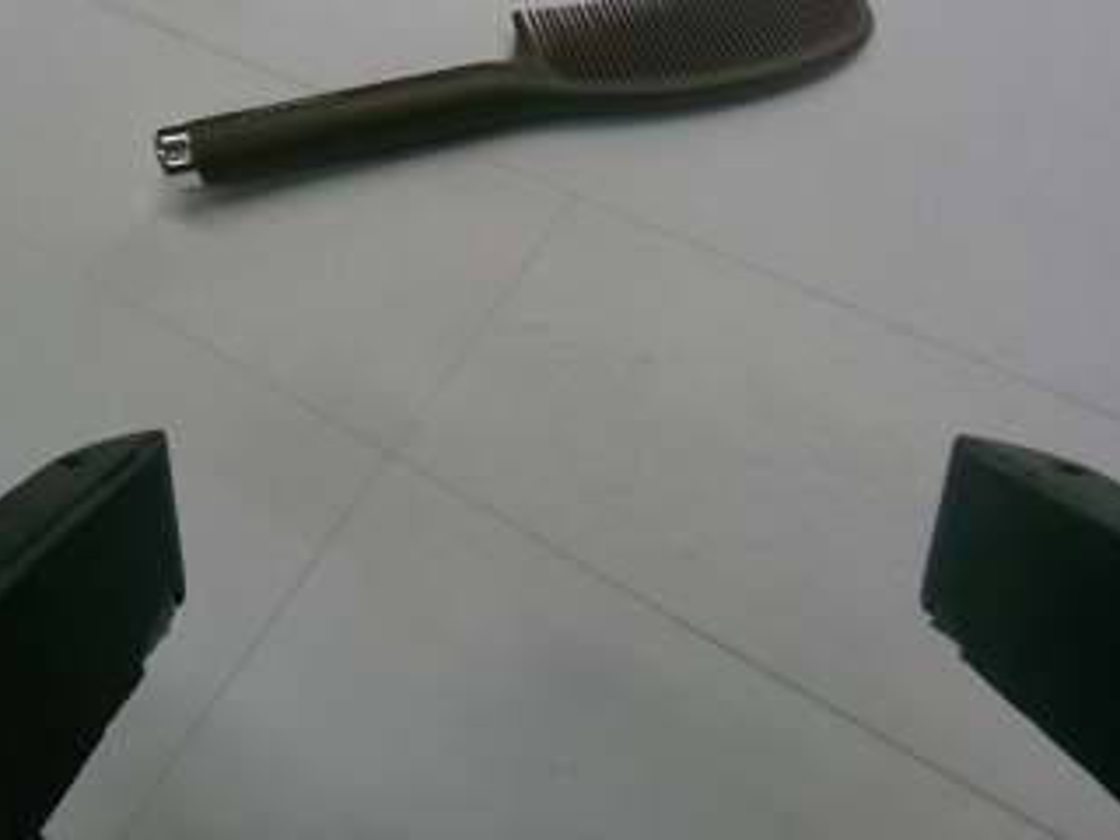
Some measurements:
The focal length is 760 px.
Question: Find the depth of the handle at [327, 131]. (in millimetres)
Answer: The depth is 216 millimetres.

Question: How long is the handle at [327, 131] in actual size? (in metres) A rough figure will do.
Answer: About 0.11 metres, I think.

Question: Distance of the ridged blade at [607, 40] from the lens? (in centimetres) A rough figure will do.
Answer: Approximately 23 centimetres.

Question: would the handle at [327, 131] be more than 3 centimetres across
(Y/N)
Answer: N

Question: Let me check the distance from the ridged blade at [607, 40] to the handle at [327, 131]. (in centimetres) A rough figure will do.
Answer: My estimate is 9 centimetres.

